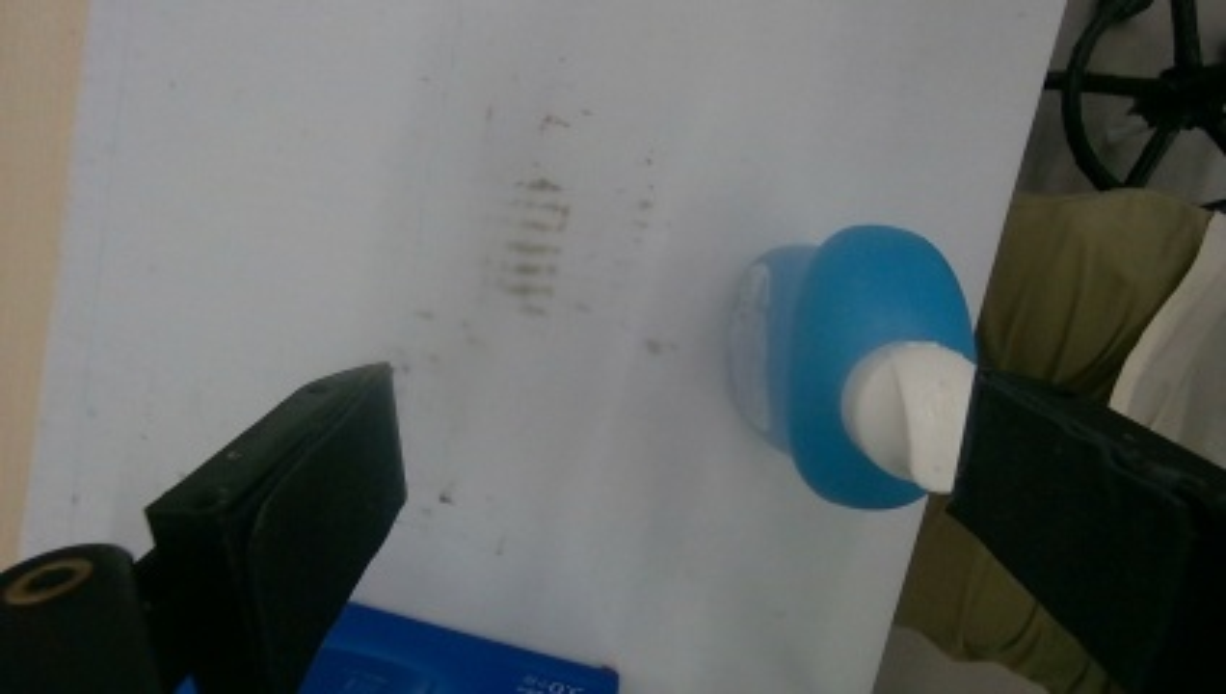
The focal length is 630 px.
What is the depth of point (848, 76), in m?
0.320
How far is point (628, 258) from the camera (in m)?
0.335
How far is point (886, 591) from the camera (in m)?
0.343
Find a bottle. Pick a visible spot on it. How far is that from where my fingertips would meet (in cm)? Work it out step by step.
Where the fingertips would meet: at (667, 389), depth ≈ 11.4 cm
Bottle: at (851, 383), depth ≈ 15.8 cm
Forward = object depth - fingertip depth = 15.8 - 11.4 = 4.4 cm
Right of the fingertips ≈ 5.0 cm
Down from the fingertips ≈ 0.2 cm
Total distance = √(forward² + right² + down²) = √(4.4² + 5.0² + 0.2²) = 6.7 cm
